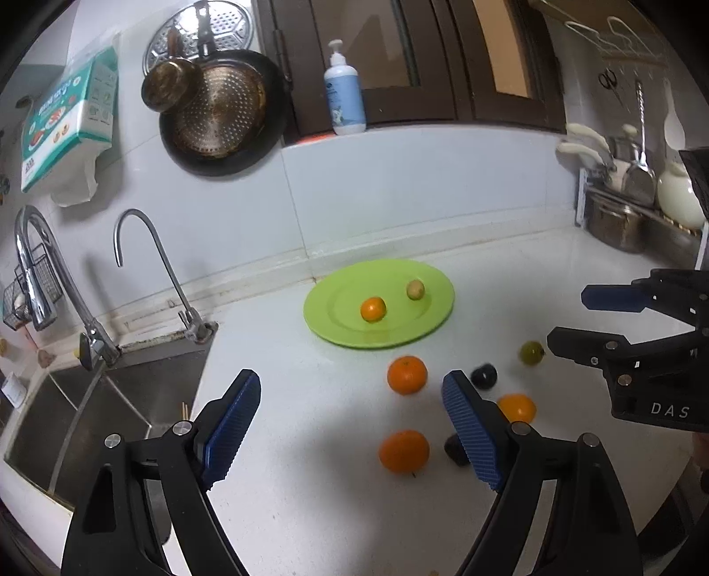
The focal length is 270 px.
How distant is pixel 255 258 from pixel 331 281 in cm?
15.3

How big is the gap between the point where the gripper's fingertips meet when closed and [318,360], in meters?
0.202

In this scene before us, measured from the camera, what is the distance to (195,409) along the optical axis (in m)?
0.279

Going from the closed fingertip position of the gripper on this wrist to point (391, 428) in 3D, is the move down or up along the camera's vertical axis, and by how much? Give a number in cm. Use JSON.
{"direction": "down", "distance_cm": 8.3}

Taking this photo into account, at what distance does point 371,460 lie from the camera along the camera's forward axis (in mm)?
207

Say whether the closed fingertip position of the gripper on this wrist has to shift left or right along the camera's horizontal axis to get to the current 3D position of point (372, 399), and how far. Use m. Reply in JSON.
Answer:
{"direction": "right", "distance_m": 0.022}

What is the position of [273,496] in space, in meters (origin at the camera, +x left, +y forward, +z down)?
(0.067, 0.184, 0.170)

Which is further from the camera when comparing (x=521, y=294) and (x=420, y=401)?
(x=521, y=294)

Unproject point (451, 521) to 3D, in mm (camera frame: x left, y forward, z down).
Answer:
(-76, 144, 166)

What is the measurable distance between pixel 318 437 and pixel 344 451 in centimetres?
3.1

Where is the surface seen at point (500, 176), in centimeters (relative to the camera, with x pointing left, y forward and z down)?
(-31.3, 46.5, -26.0)

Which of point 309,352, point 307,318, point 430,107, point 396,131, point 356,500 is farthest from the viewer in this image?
point 430,107

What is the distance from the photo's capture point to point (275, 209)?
43.7 centimetres

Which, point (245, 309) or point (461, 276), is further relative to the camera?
point (245, 309)

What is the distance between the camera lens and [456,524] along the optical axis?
14.1 centimetres

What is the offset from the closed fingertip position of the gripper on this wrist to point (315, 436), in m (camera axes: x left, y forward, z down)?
(0.034, 0.106, 0.095)

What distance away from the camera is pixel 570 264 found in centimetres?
39.7

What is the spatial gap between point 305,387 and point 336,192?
321 mm

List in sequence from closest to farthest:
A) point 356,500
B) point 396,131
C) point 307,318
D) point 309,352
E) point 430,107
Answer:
1. point 356,500
2. point 309,352
3. point 307,318
4. point 396,131
5. point 430,107

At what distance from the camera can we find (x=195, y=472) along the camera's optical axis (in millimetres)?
55

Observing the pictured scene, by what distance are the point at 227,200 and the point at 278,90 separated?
0.206 m

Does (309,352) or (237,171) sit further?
(237,171)

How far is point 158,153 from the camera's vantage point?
1.092 ft

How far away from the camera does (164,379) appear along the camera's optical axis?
0.413m

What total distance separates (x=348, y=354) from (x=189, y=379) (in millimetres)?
276

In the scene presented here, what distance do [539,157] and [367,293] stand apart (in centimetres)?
51.4

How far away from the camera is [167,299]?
469 millimetres
